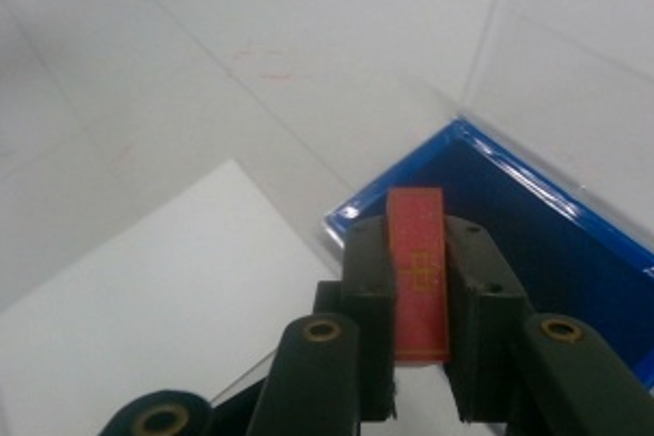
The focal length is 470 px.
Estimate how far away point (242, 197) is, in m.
0.24
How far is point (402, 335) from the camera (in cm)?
8.6
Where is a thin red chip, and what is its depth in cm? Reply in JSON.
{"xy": [413, 203], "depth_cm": 9.7}
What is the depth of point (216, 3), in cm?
33.7
